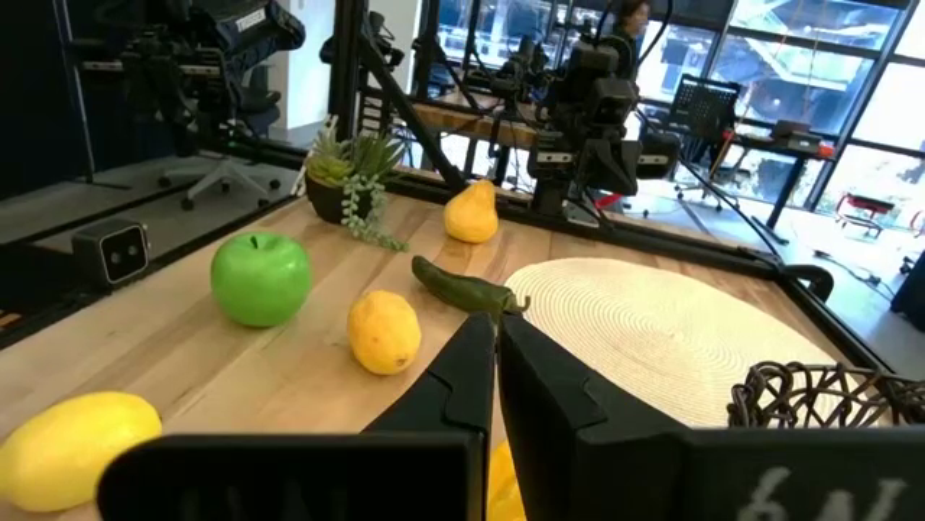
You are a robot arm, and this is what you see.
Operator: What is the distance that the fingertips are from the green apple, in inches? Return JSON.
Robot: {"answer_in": 12.2}
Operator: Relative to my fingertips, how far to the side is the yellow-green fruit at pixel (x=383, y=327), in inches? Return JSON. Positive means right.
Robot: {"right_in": -2.7}
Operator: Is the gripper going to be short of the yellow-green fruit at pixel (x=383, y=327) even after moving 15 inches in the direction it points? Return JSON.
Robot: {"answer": false}
